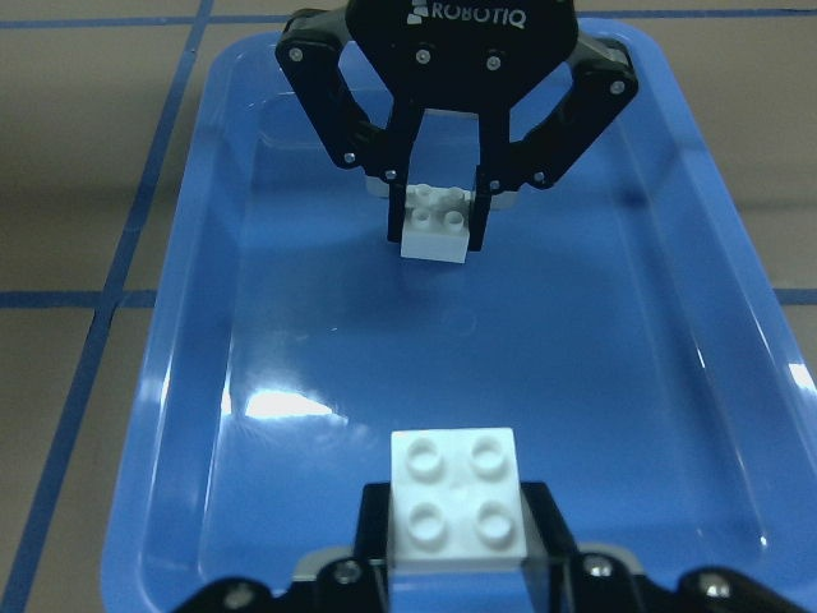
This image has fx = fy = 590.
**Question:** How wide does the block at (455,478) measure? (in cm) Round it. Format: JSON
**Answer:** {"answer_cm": 3}

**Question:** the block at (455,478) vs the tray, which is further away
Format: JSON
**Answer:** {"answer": "tray"}

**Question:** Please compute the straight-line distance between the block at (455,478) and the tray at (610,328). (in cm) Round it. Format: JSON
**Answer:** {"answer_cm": 16}

